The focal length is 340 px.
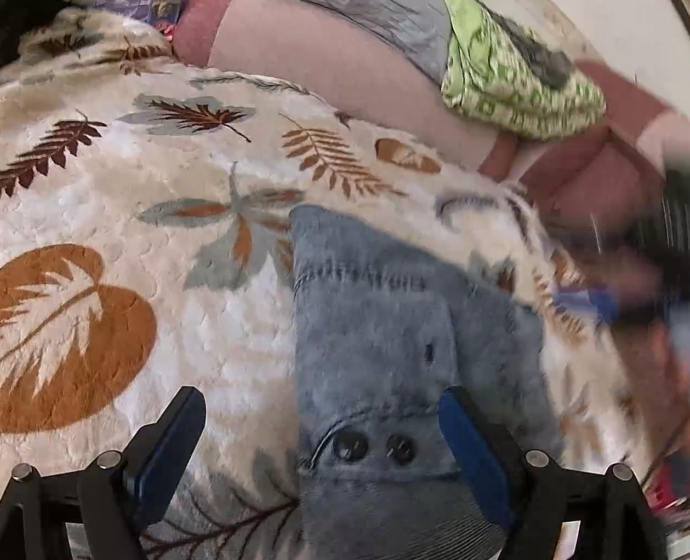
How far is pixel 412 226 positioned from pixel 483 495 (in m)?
0.305

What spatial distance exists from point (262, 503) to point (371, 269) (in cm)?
13.6

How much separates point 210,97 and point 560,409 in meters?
0.536

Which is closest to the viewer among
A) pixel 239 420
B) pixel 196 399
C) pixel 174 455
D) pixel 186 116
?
pixel 174 455

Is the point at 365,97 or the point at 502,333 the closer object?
the point at 502,333

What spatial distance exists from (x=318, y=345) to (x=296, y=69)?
0.556 metres

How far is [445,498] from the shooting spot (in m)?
0.115

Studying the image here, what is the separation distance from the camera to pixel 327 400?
137mm

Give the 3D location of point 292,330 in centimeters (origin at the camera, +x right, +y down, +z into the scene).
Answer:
(-3.1, 3.0, 19.6)

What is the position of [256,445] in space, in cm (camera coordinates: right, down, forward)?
(-4.1, 7.7, 13.9)

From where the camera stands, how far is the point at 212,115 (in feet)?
1.079

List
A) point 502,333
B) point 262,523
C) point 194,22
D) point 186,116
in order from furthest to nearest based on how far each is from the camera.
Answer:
point 194,22 → point 186,116 → point 502,333 → point 262,523

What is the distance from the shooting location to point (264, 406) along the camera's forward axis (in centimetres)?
15.5

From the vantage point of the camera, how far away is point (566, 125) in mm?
602

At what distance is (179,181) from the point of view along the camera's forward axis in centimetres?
23.4

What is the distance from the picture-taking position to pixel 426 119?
0.609 m

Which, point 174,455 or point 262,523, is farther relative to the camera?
point 262,523

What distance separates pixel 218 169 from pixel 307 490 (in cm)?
25.2

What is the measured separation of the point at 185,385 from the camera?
142 mm

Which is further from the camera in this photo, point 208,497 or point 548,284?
point 548,284

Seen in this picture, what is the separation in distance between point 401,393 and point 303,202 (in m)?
0.197

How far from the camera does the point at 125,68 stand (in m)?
0.329

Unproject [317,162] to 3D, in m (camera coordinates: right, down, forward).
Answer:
(-0.029, -0.129, 0.352)
